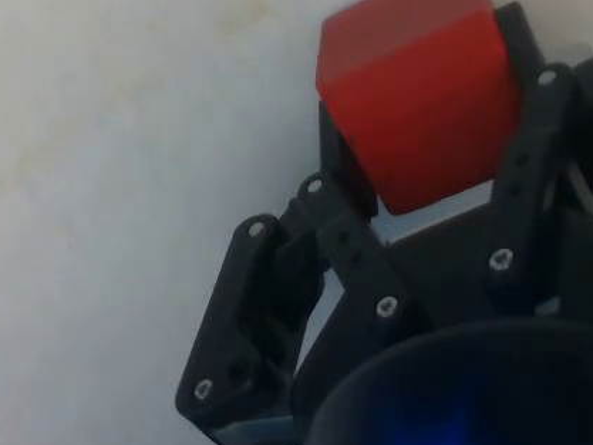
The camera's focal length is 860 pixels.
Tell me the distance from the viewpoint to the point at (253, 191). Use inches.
Around 12.5 inches
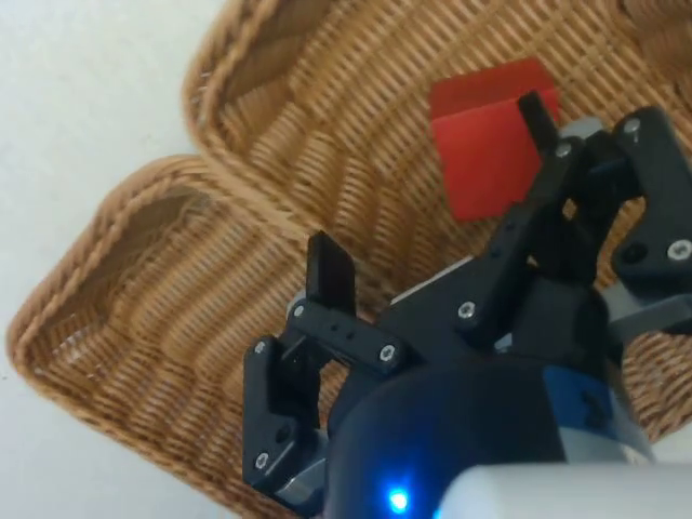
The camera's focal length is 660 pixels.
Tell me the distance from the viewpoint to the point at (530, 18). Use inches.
Around 11.5 inches
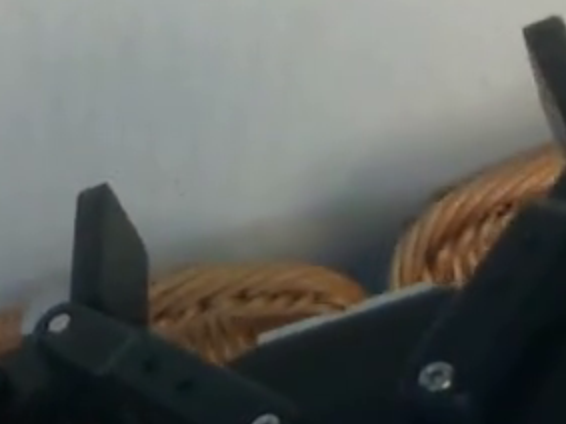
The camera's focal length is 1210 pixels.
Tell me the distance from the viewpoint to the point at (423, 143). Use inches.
Around 16.2 inches
